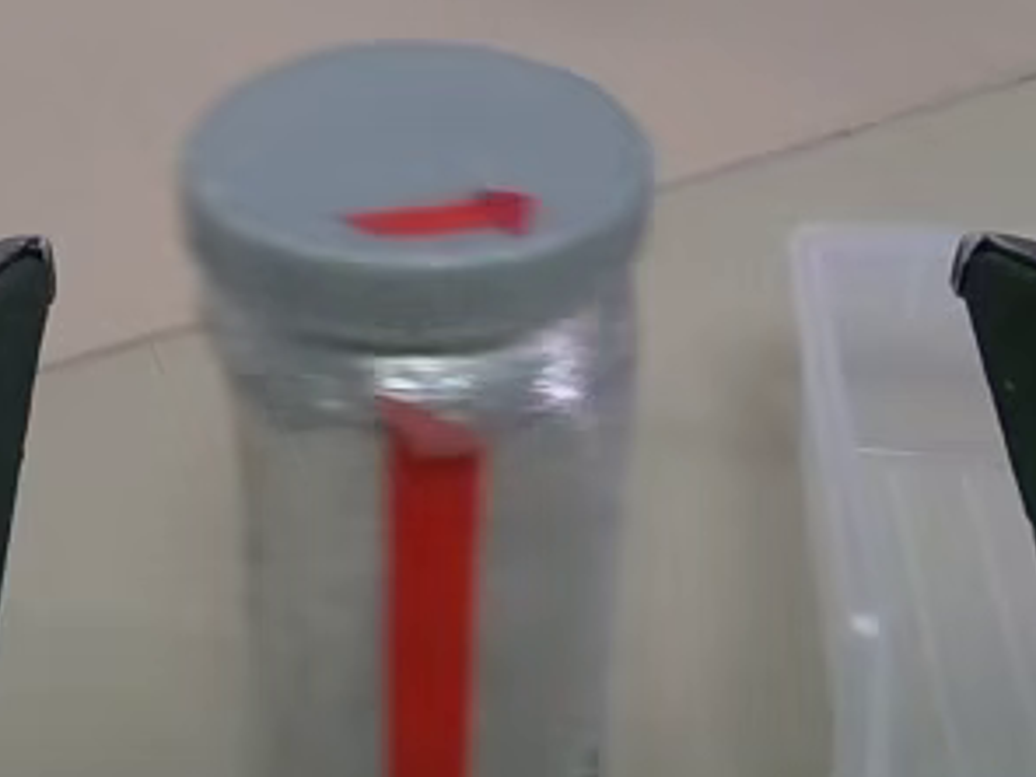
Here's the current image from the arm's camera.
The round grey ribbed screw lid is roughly 0.048 m across.
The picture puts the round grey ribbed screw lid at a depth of 0.142 m.
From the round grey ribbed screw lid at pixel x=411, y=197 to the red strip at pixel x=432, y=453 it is 0.027 m.
